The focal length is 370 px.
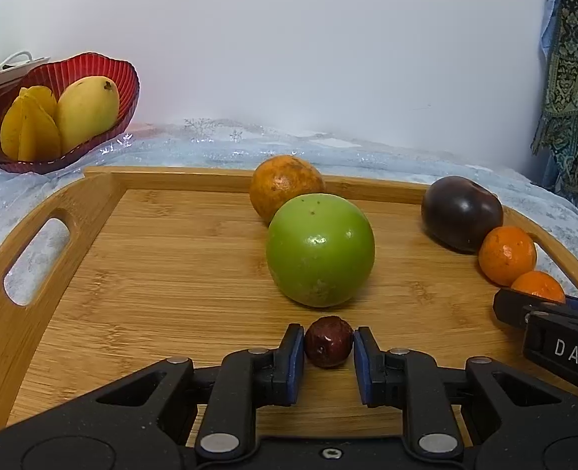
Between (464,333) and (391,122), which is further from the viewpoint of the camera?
(391,122)

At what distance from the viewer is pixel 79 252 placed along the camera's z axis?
0.22m

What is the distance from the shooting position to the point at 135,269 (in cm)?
21.4

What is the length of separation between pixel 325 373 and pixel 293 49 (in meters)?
0.54

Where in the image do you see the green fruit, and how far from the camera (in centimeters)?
(321,250), 17.4 centimeters

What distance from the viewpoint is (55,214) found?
0.710ft

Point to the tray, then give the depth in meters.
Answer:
(173, 270), 0.216 meters

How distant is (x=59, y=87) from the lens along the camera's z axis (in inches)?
17.11

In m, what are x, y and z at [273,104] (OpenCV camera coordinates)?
(-0.029, -0.221, 0.609)

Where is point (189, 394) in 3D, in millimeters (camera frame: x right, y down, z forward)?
(-27, 42, 91)

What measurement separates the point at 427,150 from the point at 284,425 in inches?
22.68

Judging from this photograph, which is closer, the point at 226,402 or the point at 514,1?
the point at 226,402

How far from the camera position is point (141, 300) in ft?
0.63

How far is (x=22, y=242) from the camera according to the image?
176 mm

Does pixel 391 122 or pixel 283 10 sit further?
pixel 391 122

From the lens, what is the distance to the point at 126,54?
549 millimetres

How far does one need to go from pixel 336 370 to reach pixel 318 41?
1.792ft

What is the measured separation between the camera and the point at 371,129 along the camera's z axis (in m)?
0.63

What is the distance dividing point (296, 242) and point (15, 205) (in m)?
0.29
